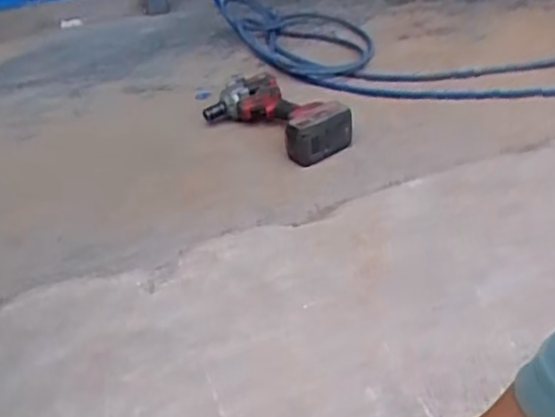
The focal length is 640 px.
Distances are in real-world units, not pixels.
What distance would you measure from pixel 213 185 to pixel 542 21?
3.108 ft

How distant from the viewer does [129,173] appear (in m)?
1.101

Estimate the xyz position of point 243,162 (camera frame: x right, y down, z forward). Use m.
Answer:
(-0.062, -0.082, 1.145)

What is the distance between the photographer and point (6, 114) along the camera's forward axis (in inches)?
49.77

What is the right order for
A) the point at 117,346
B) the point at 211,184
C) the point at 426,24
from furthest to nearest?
the point at 426,24
the point at 211,184
the point at 117,346

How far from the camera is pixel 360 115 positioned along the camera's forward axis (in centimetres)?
116.3

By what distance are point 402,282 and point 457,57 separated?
0.674 m

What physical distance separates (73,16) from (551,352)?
4.996 feet

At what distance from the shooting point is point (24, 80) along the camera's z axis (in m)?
1.389

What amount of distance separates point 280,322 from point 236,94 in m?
0.529

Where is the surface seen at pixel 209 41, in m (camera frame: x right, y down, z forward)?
(-0.160, -0.392, 1.502)

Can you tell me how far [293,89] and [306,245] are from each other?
0.400 meters

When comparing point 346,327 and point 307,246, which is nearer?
point 346,327

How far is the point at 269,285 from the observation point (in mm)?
894

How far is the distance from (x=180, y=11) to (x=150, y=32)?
0.467 feet

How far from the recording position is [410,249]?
95.1 centimetres

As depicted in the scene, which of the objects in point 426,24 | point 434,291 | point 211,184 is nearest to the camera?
point 434,291

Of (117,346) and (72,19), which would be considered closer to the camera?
(117,346)

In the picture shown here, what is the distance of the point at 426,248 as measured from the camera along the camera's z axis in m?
0.949

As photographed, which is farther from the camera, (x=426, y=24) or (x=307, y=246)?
(x=426, y=24)

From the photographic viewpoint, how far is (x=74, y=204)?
1044 millimetres

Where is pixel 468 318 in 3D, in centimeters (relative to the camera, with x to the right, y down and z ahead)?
(25.9, 14.9, 86.7)

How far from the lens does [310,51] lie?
1.454 metres
